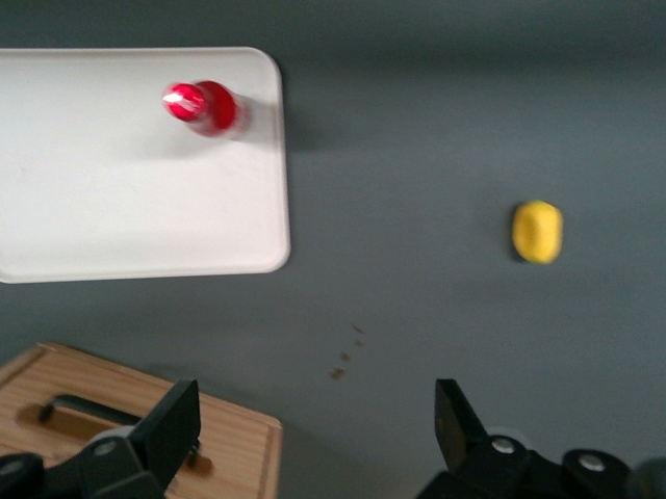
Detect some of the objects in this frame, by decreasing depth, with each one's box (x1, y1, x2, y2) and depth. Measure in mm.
yellow sponge: [512, 201, 563, 264], 495 mm
wooden box: [0, 344, 282, 499], 481 mm
white tray: [0, 48, 289, 283], 480 mm
red bottle: [162, 81, 249, 136], 320 mm

